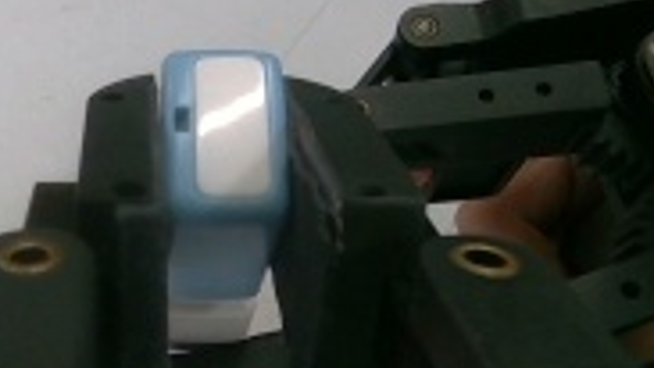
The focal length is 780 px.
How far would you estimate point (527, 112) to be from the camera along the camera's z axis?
0.15 meters

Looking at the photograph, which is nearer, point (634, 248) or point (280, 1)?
point (634, 248)

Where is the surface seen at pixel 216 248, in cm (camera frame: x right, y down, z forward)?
(-1.5, 0.9, 10.3)

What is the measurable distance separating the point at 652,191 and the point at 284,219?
3.28 inches

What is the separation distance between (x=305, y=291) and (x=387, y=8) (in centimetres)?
32.3

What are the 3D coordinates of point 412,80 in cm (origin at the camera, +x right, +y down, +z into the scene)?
(1.6, -2.0, 16.0)

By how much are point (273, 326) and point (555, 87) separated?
4.96 inches

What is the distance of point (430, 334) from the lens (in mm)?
78

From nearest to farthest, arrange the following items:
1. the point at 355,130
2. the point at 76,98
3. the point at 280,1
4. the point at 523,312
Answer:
the point at 523,312 < the point at 355,130 < the point at 76,98 < the point at 280,1

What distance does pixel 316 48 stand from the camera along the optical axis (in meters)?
0.36

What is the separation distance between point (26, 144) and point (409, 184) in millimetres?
201

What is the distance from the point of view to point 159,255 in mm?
84

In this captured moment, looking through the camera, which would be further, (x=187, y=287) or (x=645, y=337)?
(x=645, y=337)

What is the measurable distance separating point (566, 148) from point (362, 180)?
86 millimetres

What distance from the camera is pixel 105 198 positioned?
0.272 ft

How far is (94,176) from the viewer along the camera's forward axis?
8.7cm

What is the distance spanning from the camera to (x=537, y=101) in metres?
0.15

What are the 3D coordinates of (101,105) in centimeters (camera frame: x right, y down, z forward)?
(-3.2, -1.1, 10.6)

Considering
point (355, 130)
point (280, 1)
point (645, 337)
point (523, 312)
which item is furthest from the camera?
point (280, 1)

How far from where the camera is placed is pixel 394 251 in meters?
0.09

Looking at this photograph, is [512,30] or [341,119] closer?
[341,119]

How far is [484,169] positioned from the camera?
0.549 ft

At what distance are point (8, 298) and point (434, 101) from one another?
101 millimetres
